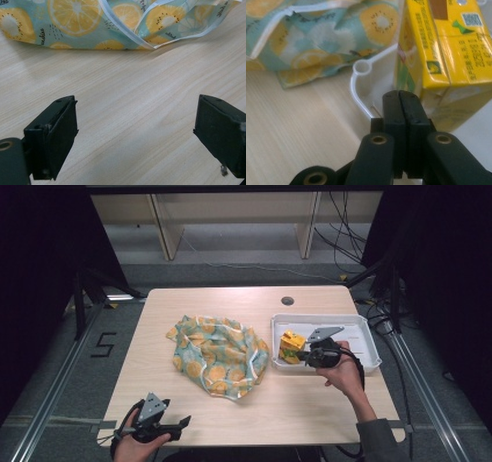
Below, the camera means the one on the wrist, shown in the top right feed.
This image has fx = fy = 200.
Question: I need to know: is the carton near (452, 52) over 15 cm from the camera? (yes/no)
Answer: no

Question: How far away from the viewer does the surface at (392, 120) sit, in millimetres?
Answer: roughly 80 mm

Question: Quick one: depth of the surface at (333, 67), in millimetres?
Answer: roughly 198 mm

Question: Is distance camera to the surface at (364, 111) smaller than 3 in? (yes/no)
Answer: no

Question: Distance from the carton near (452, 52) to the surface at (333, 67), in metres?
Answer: roughly 0.129 m

